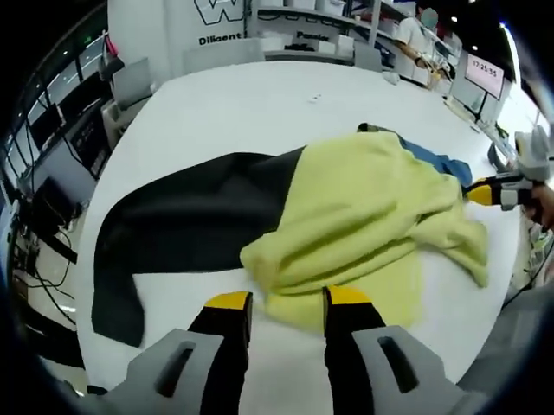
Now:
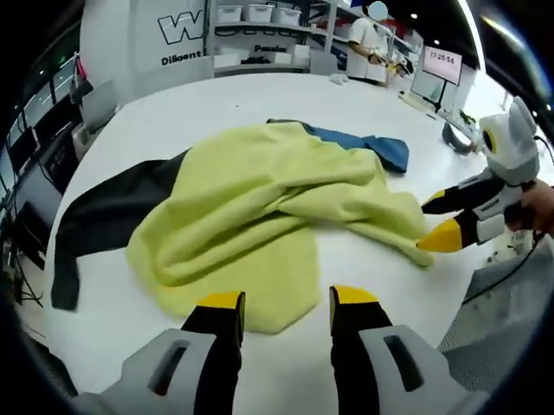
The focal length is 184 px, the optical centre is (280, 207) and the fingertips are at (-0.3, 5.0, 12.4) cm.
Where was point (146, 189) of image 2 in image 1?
[242, 191]
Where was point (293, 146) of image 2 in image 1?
[402, 162]
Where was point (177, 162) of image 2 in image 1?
[287, 161]
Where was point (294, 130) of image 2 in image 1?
[395, 143]
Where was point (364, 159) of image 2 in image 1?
[455, 187]
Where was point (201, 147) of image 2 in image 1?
[319, 148]
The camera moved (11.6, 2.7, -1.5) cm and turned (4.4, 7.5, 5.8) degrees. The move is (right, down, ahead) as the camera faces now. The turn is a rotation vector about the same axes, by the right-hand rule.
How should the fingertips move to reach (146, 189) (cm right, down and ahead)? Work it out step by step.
Match in image 1: (242, 191)
Lens distortion: too large to triangulate
Depth by eye ~ 20.0 cm
Right of the camera ~ -18.2 cm
Down from the camera ~ -2.4 cm
Offset = (right, down, depth) - fingertips = (-18.2, -2.4, 20.0) - (-0.3, 5.0, 12.4) = (-17.9, -7.4, 7.6) cm
Between the fingers? no
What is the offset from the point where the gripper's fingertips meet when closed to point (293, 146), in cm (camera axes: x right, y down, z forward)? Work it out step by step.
Match in image 1: (402, 162)
Lens distortion: too large to triangulate
Depth by eye ~ 27.7 cm
Right of the camera ~ 2.0 cm
Down from the camera ~ -9.6 cm
Offset = (right, down, depth) - fingertips = (2.0, -9.6, 27.7) - (-0.3, 5.0, 12.4) = (2.3, -14.6, 15.3) cm
Between the fingers? no
